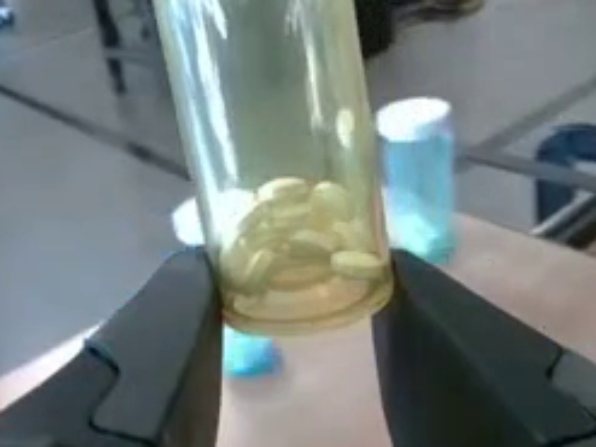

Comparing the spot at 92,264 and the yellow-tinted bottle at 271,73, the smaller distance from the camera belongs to the yellow-tinted bottle at 271,73.
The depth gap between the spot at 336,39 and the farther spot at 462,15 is 391.9 centimetres.
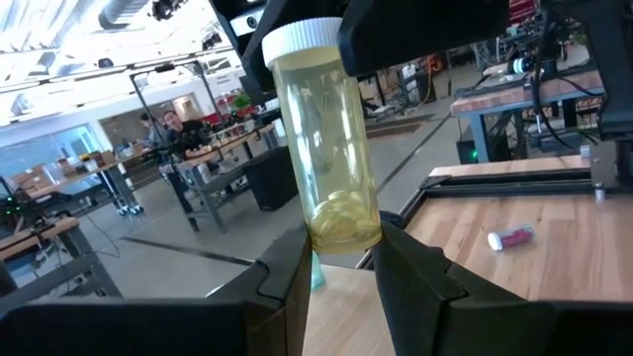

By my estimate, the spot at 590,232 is 47.3 centimetres from the camera.
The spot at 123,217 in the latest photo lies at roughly 510.2 centimetres from the camera.
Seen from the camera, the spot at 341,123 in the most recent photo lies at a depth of 9.7 centimetres.
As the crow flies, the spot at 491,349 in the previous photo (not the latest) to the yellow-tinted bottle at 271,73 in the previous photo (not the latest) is 4.0 centimetres.
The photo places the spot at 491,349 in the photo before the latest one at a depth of 7.8 centimetres.
